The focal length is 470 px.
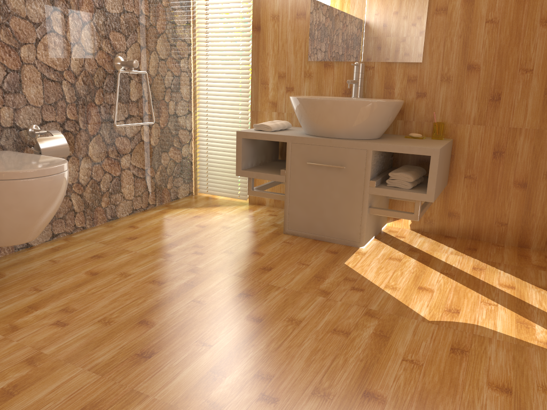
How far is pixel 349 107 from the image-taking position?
2.41 m

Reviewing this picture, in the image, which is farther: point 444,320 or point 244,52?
point 244,52

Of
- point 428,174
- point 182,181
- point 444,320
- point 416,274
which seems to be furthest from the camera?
point 182,181

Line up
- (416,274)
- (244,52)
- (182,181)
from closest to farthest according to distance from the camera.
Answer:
(416,274)
(244,52)
(182,181)

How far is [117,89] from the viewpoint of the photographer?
2.59 meters

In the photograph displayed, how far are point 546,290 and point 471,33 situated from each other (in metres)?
1.37

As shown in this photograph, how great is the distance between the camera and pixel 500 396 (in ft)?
4.48

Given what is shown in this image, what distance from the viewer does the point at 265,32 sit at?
3072mm

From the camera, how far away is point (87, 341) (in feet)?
5.18

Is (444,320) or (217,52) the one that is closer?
(444,320)

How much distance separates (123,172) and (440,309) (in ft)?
6.43

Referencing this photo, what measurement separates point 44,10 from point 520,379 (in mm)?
2492

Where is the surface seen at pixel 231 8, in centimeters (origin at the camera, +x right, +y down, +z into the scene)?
(-28, -130, 313)

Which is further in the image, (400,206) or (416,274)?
(400,206)

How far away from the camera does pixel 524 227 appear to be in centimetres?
262

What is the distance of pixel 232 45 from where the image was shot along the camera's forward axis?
3.20 metres

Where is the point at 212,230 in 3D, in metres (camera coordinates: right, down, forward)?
(-0.36, 0.15, 2.78)

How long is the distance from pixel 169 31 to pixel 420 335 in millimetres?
2417

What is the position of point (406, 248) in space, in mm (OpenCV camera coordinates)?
(722, 237, 2576)

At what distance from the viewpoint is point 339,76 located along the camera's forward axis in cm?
291

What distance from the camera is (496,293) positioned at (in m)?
2.05

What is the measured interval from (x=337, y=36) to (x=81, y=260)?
192 centimetres

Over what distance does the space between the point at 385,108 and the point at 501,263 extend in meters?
0.98
